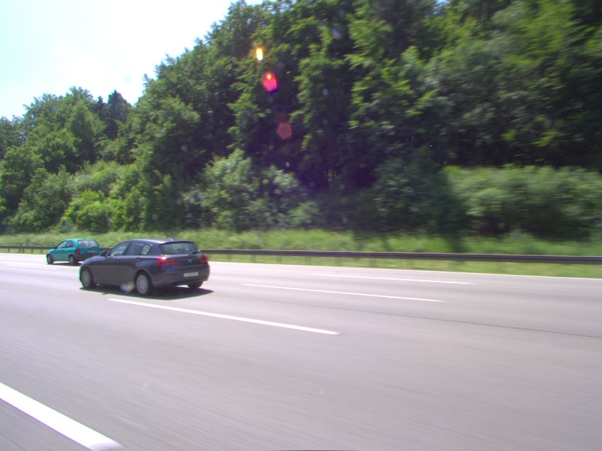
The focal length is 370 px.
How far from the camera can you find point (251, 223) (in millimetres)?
30240

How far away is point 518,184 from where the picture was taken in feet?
64.5

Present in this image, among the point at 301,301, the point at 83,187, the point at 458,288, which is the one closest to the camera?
the point at 301,301

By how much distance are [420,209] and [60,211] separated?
4735 cm

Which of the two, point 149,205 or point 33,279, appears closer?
point 33,279

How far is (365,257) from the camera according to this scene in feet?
62.1

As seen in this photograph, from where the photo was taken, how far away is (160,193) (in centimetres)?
3643

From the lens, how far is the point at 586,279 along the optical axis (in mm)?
13053

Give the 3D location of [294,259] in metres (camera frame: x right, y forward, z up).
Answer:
(-0.43, 24.26, -2.15)

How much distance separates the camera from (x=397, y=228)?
23.7 metres

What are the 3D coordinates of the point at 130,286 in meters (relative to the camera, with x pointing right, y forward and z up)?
(-4.44, 9.77, -1.53)

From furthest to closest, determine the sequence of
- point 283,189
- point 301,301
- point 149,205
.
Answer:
point 149,205
point 283,189
point 301,301

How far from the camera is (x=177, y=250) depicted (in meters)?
9.04

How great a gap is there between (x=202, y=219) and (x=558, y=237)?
87.8ft

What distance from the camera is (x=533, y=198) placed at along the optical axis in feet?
63.7

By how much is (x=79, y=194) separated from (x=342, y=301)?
5425 centimetres

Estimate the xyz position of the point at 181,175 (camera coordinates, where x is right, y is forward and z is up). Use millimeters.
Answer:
(-11997, 37641, 4820)

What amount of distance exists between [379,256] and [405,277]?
191 inches

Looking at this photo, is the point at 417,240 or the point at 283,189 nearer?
the point at 417,240

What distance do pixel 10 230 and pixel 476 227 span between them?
2413 inches

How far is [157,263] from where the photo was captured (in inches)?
358

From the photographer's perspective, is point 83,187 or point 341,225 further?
point 83,187

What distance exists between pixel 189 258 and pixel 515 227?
17.8 meters
